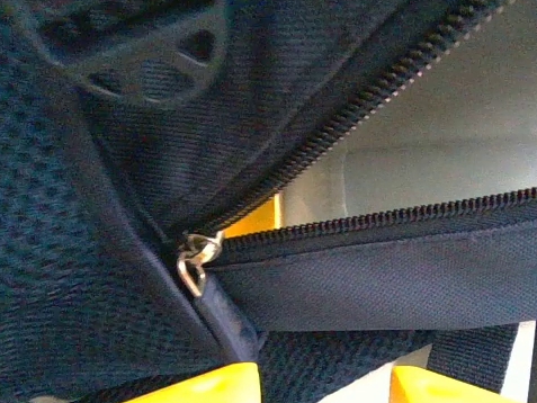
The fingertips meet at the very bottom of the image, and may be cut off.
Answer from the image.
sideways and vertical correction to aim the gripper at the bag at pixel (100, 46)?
3.6 cm to the left / 6.7 cm up
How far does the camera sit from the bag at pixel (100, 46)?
approximately 7.1 cm
